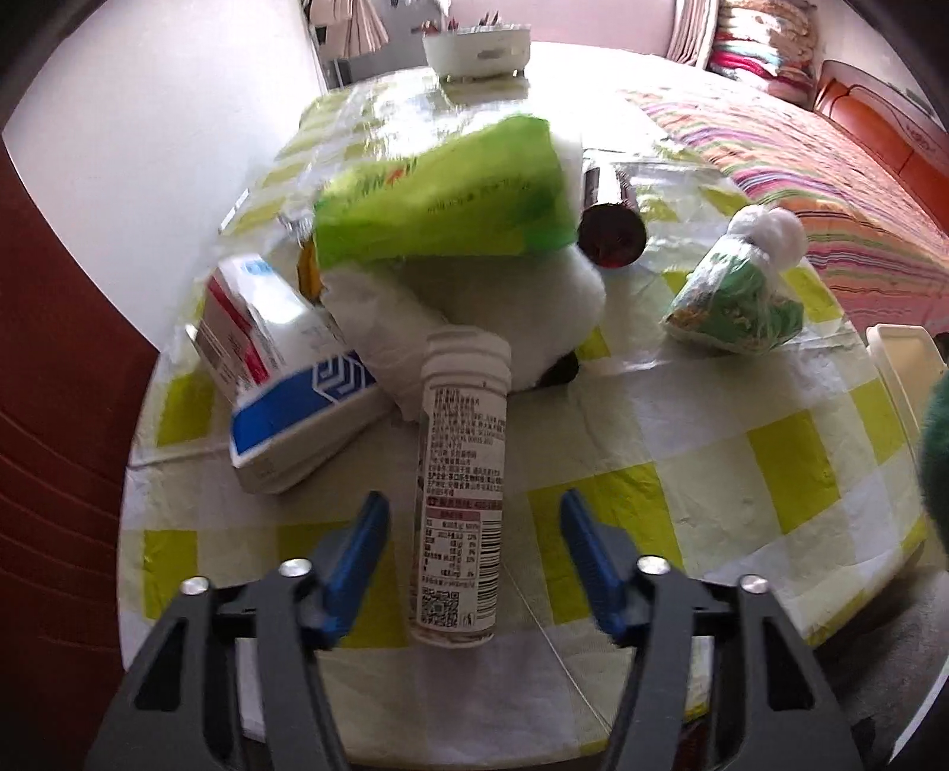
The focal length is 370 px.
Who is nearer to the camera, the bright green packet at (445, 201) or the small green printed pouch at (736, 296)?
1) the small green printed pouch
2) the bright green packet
2
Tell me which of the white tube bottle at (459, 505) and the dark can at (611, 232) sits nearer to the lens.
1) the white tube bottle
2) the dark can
1
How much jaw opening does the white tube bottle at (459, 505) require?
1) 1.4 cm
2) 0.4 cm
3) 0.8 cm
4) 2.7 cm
4
